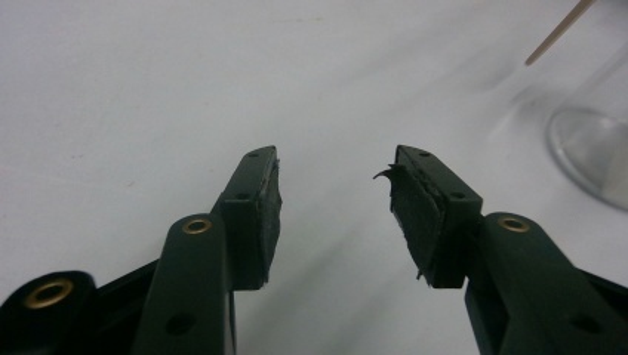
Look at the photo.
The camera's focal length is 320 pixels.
the spot at pixel (221, 207) observed depth ... 8 centimeters
depth of the spot at pixel (505, 176) ... 18 centimeters
depth to the spot at pixel (471, 238) ... 7 centimeters
distance the spot at pixel (221, 207) to the spot at pixel (424, 255) ... 5 centimeters
depth of the spot at pixel (424, 255) ... 8 centimeters
more distant of the spot at pixel (379, 240) / the spot at pixel (516, 222) ... The spot at pixel (379, 240)
